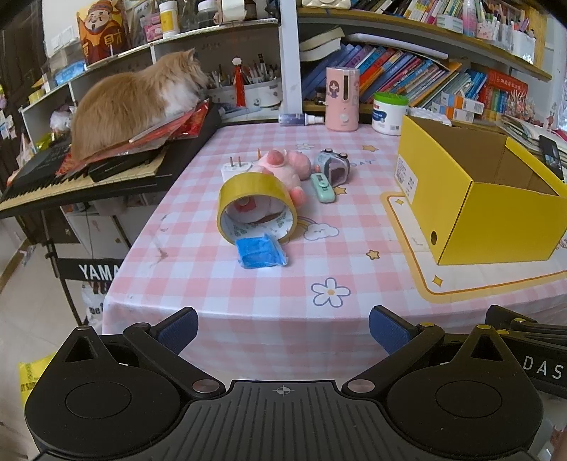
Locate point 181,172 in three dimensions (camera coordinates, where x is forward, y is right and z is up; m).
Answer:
(0.508, -0.215, 0.151)

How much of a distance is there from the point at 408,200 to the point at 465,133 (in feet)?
0.590

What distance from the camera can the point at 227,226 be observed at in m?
0.309

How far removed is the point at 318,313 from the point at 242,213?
15.3 cm

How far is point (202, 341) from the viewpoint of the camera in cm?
28.0

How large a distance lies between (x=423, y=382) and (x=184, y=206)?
1.347 ft

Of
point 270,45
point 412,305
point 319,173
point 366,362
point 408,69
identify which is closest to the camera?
point 412,305

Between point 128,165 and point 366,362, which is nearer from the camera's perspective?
point 366,362

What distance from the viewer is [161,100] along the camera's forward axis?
55.1 centimetres

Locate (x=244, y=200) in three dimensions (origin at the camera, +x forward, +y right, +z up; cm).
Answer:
(31.3, -4.9, 5.4)

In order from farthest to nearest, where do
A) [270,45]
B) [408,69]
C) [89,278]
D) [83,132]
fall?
1. [89,278]
2. [270,45]
3. [408,69]
4. [83,132]

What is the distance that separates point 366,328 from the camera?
251 millimetres

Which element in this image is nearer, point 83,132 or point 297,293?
point 297,293

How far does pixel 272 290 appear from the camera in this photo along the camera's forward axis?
27.5 centimetres

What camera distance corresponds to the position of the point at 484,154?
0.376m

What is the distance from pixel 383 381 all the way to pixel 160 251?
329mm

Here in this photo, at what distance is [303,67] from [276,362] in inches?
29.53

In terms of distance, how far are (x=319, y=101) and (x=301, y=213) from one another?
1.547 ft

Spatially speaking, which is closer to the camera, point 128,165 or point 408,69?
point 128,165

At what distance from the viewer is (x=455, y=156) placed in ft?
1.275

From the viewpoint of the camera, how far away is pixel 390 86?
65.1cm

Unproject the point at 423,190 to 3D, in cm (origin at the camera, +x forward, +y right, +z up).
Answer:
(31.8, 18.6, 7.3)

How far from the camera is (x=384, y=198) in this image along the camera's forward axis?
38.8 cm
